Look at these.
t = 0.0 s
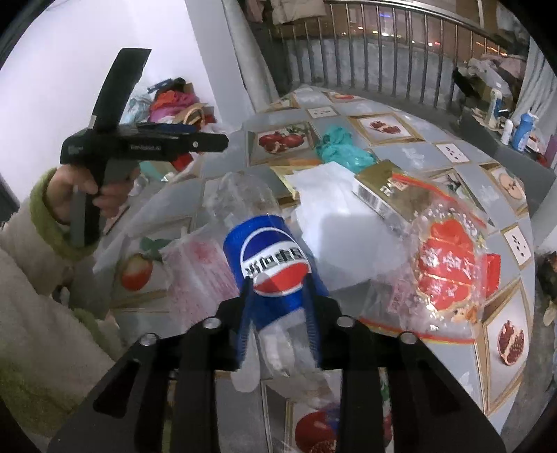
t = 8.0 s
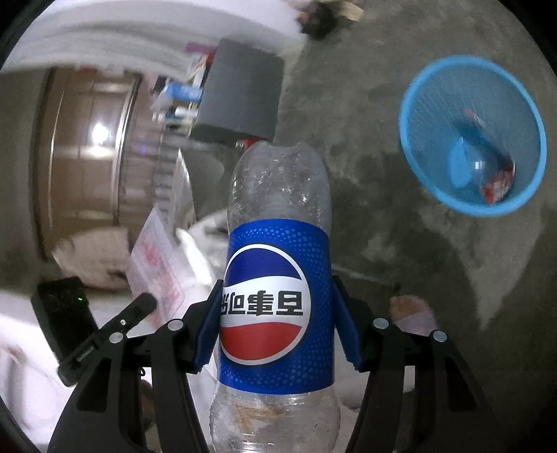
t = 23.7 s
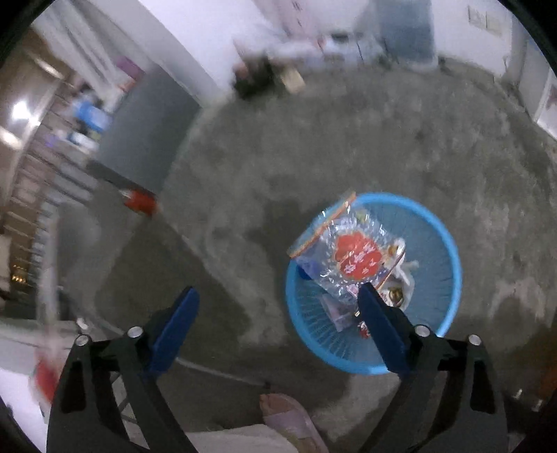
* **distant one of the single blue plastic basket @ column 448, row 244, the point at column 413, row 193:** The point at column 413, row 193
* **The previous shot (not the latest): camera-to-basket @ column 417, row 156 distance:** 9.5 inches
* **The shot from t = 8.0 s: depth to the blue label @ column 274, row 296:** 3.3 inches
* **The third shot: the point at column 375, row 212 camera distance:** 12.4 inches
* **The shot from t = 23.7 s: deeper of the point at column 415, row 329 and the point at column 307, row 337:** The point at column 307, row 337
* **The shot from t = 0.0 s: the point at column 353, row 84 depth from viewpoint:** 69.1 inches
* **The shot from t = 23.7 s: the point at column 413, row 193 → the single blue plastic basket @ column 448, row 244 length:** 11.3 inches
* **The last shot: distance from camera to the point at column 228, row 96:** 37.4 inches
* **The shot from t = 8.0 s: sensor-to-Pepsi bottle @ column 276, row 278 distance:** 3.4 inches
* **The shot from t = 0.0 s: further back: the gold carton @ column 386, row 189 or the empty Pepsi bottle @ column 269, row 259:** The gold carton
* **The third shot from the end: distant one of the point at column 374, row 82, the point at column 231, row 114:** The point at column 374, row 82
